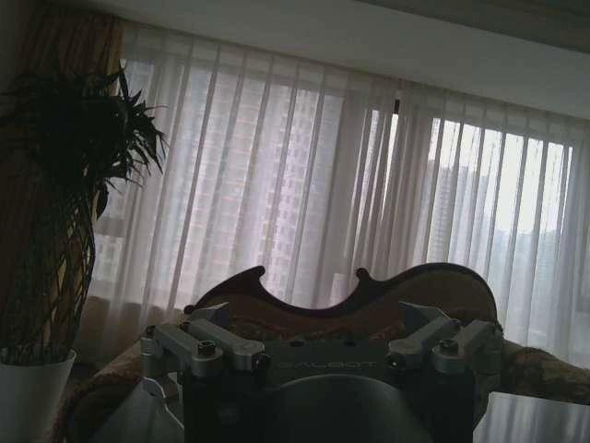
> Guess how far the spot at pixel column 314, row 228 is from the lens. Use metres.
2.543 metres
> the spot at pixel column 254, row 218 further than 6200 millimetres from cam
no
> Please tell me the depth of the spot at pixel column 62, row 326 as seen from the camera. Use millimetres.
2213 millimetres
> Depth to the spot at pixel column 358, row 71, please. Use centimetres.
260.3 centimetres
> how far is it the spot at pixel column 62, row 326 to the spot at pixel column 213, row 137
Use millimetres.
1529 millimetres
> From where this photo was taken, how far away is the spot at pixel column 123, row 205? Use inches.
96.3 inches
